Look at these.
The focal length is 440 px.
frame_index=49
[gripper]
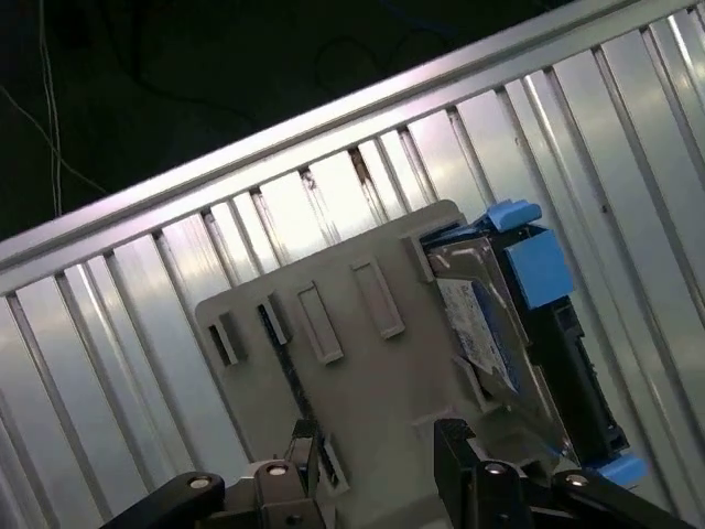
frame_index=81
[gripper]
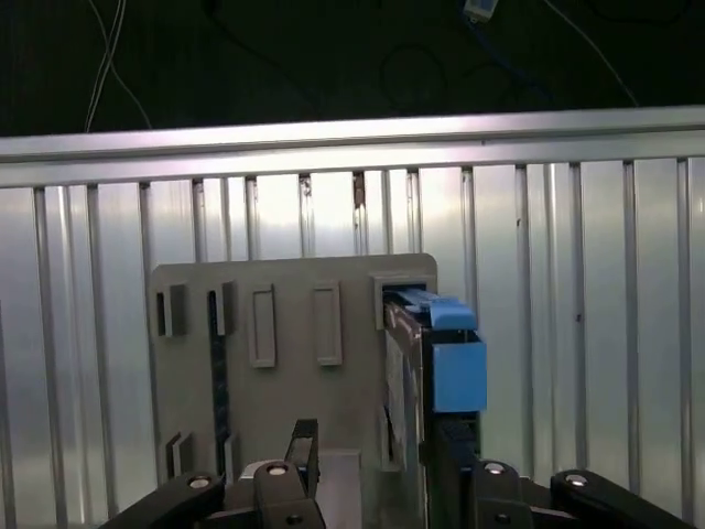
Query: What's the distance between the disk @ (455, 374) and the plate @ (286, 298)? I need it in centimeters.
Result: 17.3 cm
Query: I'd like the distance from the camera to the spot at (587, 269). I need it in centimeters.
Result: 32.3 cm
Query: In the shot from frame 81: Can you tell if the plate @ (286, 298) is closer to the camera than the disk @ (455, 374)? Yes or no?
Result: no
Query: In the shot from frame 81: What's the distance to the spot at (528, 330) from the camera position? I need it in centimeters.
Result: 32.5 cm
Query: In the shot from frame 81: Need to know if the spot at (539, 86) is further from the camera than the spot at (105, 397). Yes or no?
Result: yes
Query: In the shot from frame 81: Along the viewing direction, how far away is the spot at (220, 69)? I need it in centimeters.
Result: 115.2 cm
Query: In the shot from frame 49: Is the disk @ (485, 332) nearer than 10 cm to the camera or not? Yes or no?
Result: no
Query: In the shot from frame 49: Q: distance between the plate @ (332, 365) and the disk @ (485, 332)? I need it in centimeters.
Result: 12.9 cm
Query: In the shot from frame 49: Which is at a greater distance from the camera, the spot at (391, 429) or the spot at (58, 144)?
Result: the spot at (58, 144)
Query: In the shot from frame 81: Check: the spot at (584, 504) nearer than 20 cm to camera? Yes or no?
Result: yes
